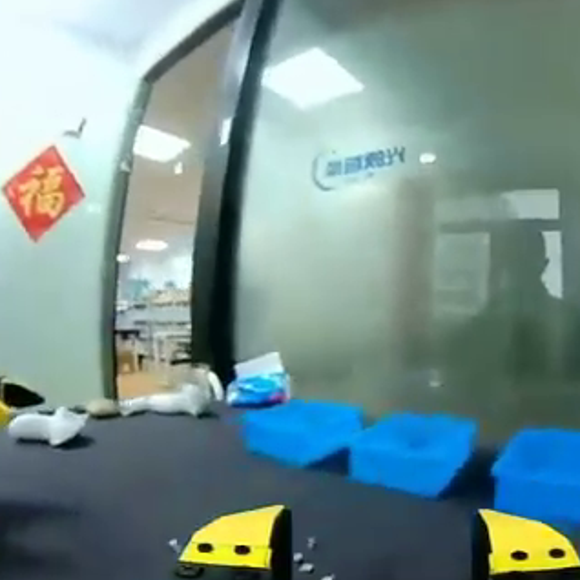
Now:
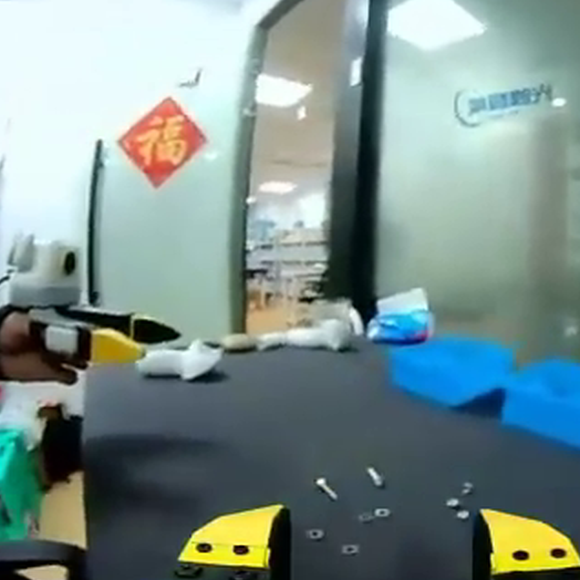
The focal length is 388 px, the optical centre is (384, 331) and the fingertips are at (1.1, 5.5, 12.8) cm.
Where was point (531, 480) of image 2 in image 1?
[379, 530]
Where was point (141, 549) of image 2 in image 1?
out of view
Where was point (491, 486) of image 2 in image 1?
[337, 538]
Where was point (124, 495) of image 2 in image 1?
[8, 561]
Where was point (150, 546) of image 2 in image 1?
out of view
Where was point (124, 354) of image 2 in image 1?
out of view
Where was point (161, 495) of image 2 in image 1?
[42, 560]
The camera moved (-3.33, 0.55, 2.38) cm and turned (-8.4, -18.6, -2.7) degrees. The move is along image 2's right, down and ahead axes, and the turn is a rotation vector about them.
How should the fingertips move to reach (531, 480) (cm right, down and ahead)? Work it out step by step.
In image 1: (379, 530)
Lens distortion: too large to triangulate
Depth by eye: about 29.9 cm
Right of the camera: about 12.6 cm
Down from the camera: about 12.8 cm
Offset = (right, down, depth) - fingertips = (12.6, 12.8, 29.9) - (1.1, 5.5, 12.8) = (11.5, 7.3, 17.1) cm
Is that point where the fingertips would close? no
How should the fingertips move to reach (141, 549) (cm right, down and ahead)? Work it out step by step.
In image 1: out of view, so can't triangulate
Depth by eye: about 18.2 cm
Right of the camera: about -15.5 cm
Down from the camera: about 13.9 cm
Offset = (right, down, depth) - fingertips = (-15.5, 13.9, 18.2) - (1.1, 5.5, 12.8) = (-16.6, 8.4, 5.4) cm
Is that point where the fingertips would close? no
